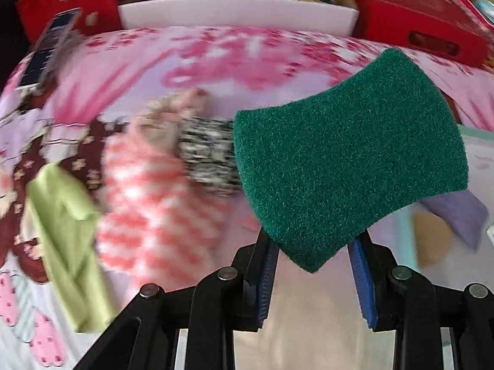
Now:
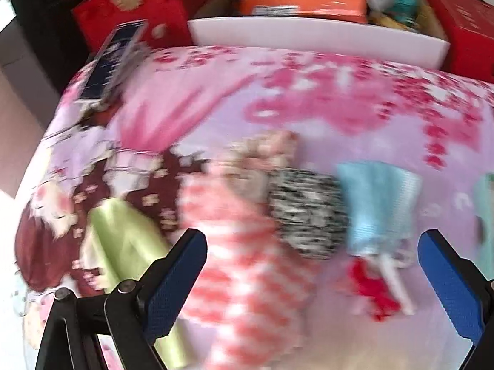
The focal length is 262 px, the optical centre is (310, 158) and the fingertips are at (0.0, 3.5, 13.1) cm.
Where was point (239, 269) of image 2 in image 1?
[150, 206]
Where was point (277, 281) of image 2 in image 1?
[185, 214]
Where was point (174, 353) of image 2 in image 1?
[103, 308]
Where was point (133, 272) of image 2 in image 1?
[64, 233]
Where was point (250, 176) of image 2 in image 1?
[162, 126]
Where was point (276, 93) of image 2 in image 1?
[192, 62]
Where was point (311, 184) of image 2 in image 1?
[214, 126]
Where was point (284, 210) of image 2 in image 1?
[189, 150]
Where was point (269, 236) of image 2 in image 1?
[179, 177]
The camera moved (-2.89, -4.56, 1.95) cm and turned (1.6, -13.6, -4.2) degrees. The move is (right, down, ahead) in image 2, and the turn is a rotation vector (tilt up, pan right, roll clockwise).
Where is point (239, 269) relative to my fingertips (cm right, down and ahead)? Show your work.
In image 1: (150, 206)
Lens distortion: too large to triangulate
Depth ≈ 17.1 cm
Right of the camera ≈ -5.1 cm
Down from the camera ≈ 8.0 cm
Offset = (right, down, depth) − fingertips = (-5.1, 8.0, 17.1) − (0.0, 3.5, 13.1) = (-5.1, 4.5, 4.0) cm
Is that point where the fingertips would close? no
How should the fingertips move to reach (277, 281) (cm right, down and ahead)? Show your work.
In image 1: (185, 214)
Lens distortion: too large to triangulate
Depth ≈ 17.0 cm
Right of the camera ≈ -2.4 cm
Down from the camera ≈ 8.7 cm
Offset = (right, down, depth) − fingertips = (-2.4, 8.7, 17.0) − (0.0, 3.5, 13.1) = (-2.4, 5.2, 3.9) cm
Is that point where the fingertips would close? no
